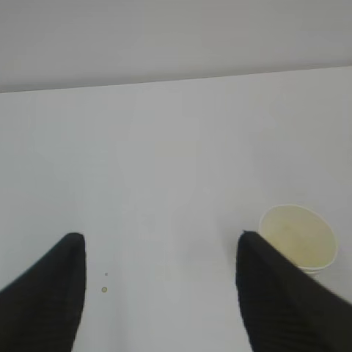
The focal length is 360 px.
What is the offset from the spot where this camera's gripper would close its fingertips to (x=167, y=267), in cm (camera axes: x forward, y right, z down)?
(28.9, -0.5, 7.6)

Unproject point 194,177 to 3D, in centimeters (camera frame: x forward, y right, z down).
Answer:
(50.3, 2.5, 0.2)

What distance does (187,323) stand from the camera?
0.372 meters

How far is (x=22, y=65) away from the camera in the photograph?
59.4 cm

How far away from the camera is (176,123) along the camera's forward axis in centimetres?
57.9

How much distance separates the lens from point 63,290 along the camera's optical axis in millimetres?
94

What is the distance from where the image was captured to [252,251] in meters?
0.105

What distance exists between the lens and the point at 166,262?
0.415 m

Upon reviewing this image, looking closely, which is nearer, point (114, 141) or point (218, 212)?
point (218, 212)

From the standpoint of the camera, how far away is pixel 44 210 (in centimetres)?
45.4

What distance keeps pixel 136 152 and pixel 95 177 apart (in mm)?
76

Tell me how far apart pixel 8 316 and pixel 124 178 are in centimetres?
42.7

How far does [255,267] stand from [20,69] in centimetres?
61.0

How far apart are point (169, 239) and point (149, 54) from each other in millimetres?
348

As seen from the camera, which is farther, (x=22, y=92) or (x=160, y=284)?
(x=22, y=92)

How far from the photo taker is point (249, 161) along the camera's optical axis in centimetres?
52.9

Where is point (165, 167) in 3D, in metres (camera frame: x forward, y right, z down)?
(0.513, -0.015, -0.012)

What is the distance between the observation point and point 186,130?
56.8cm

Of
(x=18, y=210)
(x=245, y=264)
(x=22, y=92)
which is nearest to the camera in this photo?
(x=245, y=264)

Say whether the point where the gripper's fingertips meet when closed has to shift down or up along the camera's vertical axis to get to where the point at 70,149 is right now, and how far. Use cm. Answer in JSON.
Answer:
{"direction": "up", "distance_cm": 6.8}

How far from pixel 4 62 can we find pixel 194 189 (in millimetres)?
384

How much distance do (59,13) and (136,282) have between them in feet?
1.347

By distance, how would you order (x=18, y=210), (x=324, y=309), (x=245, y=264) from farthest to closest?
(x=18, y=210)
(x=245, y=264)
(x=324, y=309)

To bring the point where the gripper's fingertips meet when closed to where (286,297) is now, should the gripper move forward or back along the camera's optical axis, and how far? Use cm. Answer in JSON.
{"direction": "back", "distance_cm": 3.7}

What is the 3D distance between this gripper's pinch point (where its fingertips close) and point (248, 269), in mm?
29

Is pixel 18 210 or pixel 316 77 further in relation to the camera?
pixel 316 77

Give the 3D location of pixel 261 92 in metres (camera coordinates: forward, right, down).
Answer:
(0.644, 0.150, -0.147)
